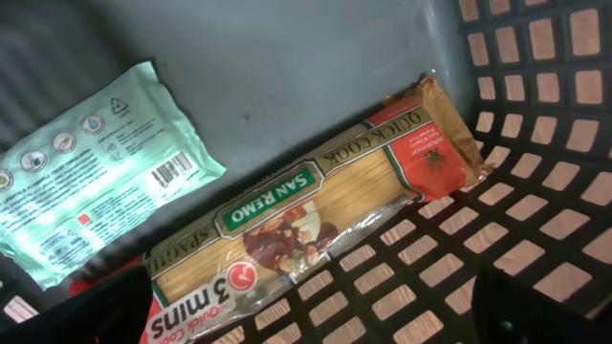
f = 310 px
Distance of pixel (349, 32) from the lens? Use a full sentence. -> From the viewpoint of this photo, pixel (349, 32) is 22.9 cm away.
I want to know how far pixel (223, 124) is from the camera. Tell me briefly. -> The picture puts pixel (223, 124) at a depth of 21.9 cm.
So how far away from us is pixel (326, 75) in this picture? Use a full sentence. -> From where the picture was taken, pixel (326, 75) is about 23.2 cm away.
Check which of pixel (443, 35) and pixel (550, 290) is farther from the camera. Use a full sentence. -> Comparing how far pixel (443, 35) and pixel (550, 290) are from the camera, the farther is pixel (443, 35).
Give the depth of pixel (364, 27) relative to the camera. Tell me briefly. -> Pixel (364, 27) has a depth from the camera of 23.1 cm.
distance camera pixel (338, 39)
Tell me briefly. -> The camera is separated from pixel (338, 39) by 22.7 cm.
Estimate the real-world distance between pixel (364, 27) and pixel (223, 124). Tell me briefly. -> Straight-line distance, pixel (364, 27) to pixel (223, 124): 12.7 cm.
